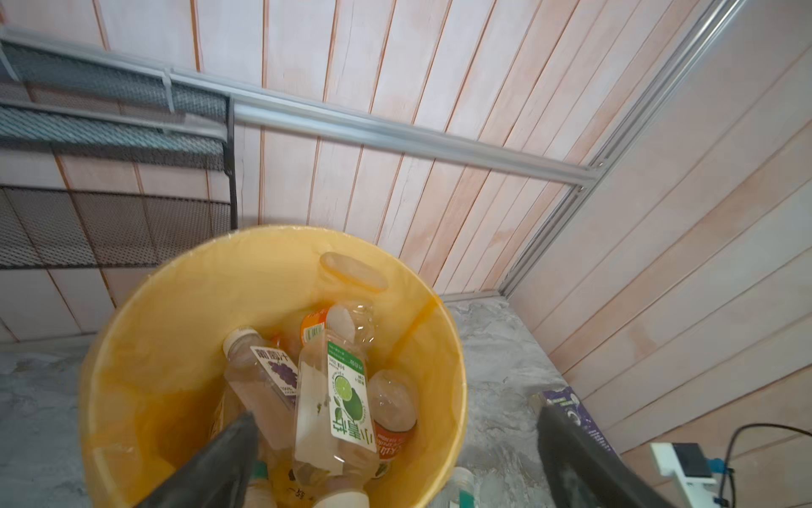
Q1. If this photo were printed mirror-reversed across a two-page spread, which page would the bin at (153,367) be on, left or right?
A1. right

Q2. If the white cap at (241,332) were moved to the opposite side of the gripper, would it then be to the right of the gripper from the camera's view?
A2. yes

Q3. Turning the camera which way, right or left, would succeed in moving the bin at (153,367) toward the centre of the frame?
A3. left

